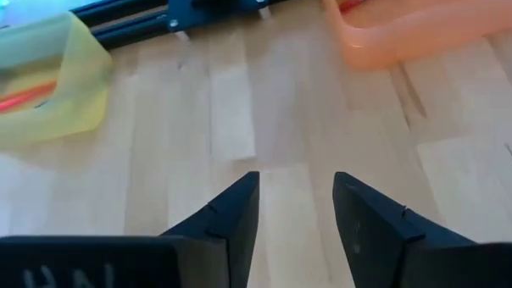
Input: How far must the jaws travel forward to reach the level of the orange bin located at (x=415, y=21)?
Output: 134 millimetres
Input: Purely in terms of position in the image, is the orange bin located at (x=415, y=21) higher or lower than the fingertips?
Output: higher
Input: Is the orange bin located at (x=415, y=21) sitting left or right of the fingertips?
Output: right
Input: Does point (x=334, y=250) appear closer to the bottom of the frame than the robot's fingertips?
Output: yes
